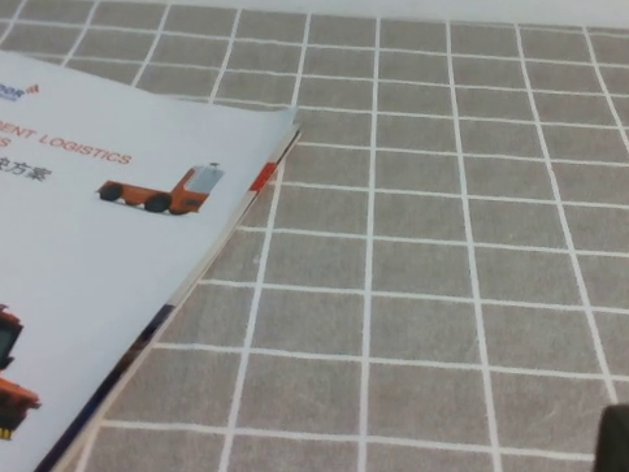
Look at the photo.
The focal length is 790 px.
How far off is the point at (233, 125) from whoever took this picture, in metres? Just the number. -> 0.445
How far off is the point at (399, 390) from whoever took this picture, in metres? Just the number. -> 0.302
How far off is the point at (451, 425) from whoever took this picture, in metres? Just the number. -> 0.291
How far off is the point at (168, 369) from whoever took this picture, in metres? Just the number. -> 0.308
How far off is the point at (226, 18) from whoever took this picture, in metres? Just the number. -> 0.548
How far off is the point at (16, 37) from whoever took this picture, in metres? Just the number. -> 0.517
